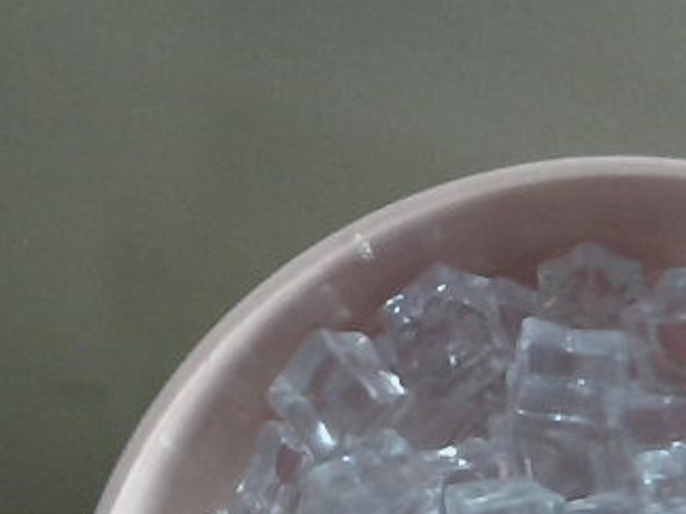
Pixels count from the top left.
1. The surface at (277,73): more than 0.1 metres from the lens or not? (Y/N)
Y
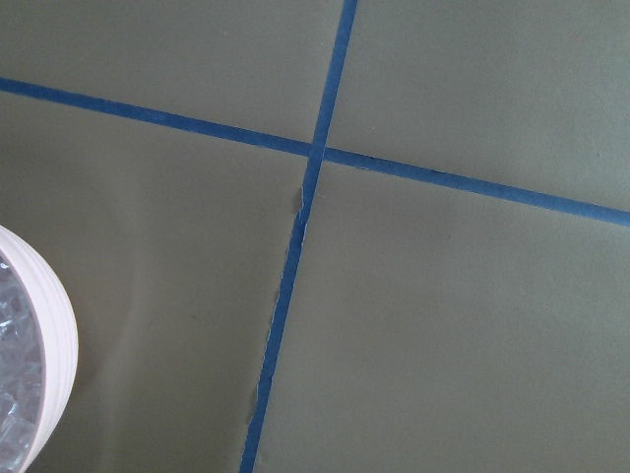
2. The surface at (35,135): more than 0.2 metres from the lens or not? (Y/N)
Y
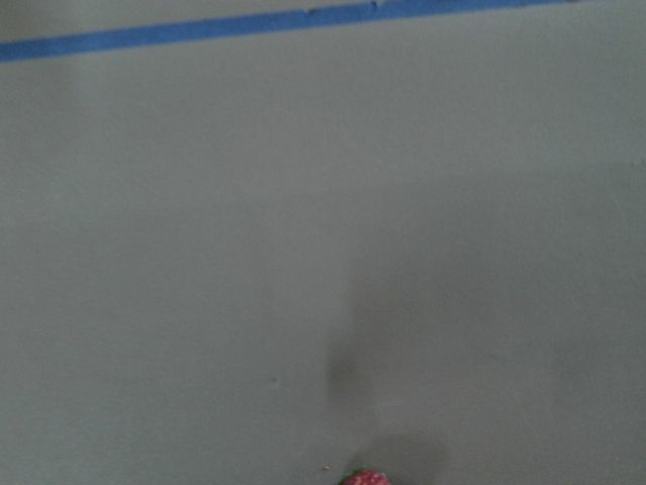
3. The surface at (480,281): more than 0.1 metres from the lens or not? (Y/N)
Y
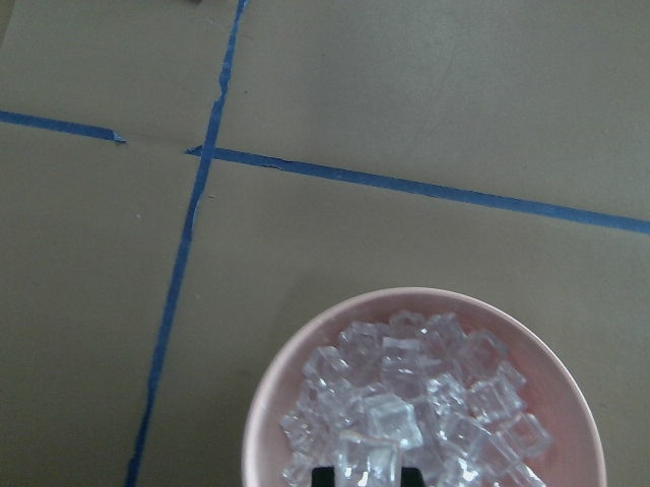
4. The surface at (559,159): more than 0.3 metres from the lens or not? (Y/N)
Y
